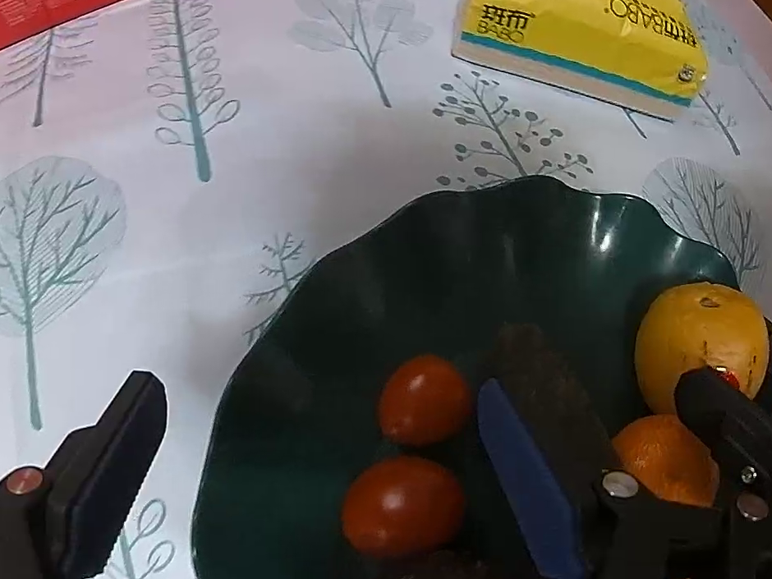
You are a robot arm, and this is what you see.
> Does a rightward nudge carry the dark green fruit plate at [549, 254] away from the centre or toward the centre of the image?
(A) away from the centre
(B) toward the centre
(A)
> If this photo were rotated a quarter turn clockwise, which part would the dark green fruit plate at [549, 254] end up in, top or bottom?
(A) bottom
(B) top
(A)
